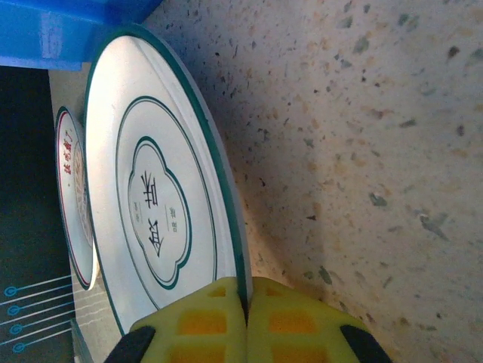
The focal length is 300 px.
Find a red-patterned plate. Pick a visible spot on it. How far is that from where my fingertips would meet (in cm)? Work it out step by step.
Where the fingertips would meet: at (246, 294), depth ≈ 9.3 cm
Red-patterned plate: at (71, 203), depth ≈ 35.0 cm
Forward = object depth − fingertip depth = 35.0 − 9.3 = 25.7 cm
Right of the fingertips ≈ -20.6 cm
Down from the fingertips ≈ -1.2 cm
Total distance = √(forward² + right² + down²) = √(25.7² + (-20.6)² + (-1.2)²) = 33.0 cm
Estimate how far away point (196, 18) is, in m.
0.117
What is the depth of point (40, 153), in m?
0.526
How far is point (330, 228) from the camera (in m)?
0.078
